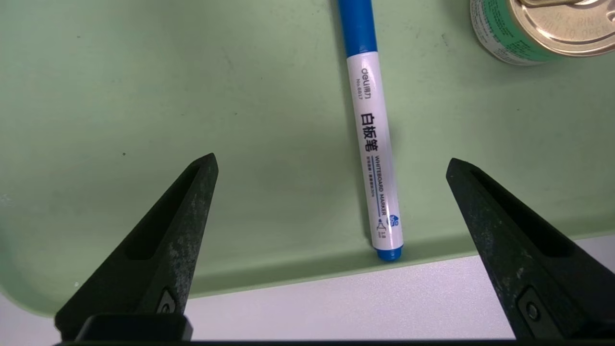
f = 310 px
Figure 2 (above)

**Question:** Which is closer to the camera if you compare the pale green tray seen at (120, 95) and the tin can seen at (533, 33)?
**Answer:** the tin can

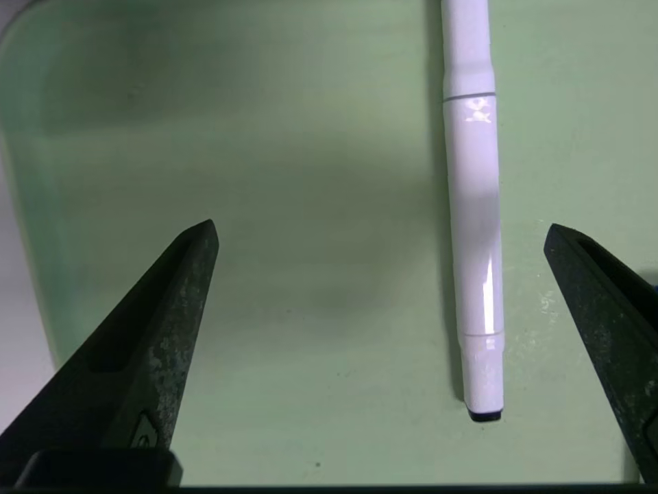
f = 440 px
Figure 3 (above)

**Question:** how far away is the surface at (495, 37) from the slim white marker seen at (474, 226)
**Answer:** 0.065 meters

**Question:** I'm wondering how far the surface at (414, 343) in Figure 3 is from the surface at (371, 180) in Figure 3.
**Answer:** 0.065 meters

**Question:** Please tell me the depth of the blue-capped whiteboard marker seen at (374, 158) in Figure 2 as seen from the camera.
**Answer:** 0.156 meters

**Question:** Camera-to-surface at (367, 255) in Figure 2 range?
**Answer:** 0.179 meters

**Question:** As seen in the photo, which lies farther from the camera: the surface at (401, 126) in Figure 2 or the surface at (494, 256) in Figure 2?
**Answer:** the surface at (401, 126) in Figure 2

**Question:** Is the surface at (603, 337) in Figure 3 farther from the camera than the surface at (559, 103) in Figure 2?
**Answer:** nope

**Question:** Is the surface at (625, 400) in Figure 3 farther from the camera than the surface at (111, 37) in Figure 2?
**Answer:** nope

